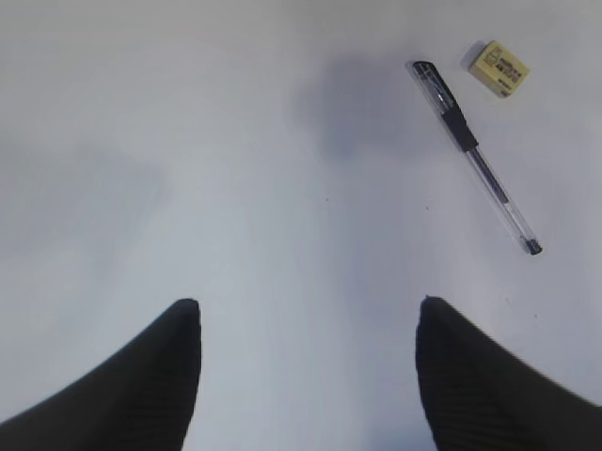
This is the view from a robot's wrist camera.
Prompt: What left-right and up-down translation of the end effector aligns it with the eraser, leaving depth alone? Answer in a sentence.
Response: The end effector points straight at the eraser after shifting 0.126 m right and 0.050 m up.

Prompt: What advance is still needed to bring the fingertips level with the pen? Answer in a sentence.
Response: The along-axis distance from the fingertips to the pen works out to 0.205 m.

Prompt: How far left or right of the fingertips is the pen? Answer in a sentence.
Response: Seen from the wrist camera, the pen is offset from the fingertips by 0.114 m right.

